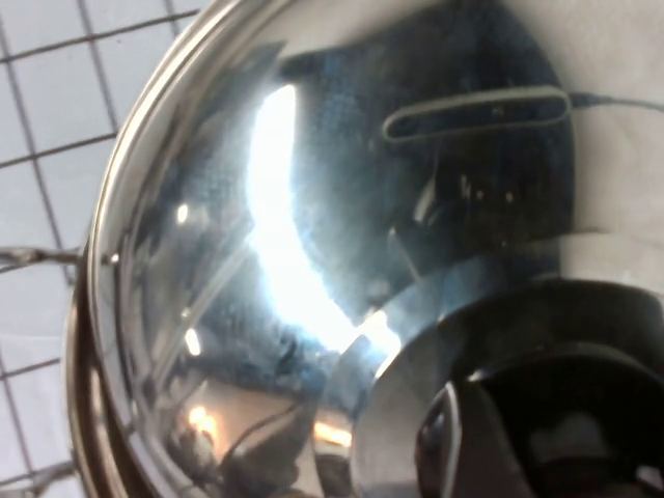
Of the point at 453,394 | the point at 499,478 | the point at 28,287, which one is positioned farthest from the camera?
the point at 28,287

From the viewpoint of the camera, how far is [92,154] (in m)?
0.322

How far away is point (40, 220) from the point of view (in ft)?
1.044

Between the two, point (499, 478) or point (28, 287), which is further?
point (28, 287)

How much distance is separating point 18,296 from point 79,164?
0.237ft

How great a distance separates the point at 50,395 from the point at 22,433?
2.2 cm

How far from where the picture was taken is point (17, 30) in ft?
1.052

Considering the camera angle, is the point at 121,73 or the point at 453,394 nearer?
the point at 453,394

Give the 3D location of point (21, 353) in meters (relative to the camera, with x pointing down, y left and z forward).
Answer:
(0.045, 0.153, 0.314)

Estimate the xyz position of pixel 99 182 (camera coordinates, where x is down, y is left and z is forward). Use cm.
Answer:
(-4.1, 11.7, 32.2)

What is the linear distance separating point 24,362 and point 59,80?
143mm

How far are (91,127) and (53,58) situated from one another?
0.039 m

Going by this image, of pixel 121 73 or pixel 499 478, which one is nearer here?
pixel 499 478

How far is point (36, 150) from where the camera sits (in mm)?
319

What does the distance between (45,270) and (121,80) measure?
104mm

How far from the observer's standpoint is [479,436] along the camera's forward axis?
0.094m

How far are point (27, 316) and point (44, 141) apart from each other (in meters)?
0.088

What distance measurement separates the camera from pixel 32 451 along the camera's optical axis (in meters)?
0.313

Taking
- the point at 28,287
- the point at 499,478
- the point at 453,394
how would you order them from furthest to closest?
the point at 28,287, the point at 453,394, the point at 499,478

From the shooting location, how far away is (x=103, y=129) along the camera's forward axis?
0.324 meters

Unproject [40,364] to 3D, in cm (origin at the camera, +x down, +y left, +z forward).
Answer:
(5.1, 14.4, 31.6)

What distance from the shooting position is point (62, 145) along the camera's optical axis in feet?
1.052

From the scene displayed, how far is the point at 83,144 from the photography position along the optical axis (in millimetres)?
322
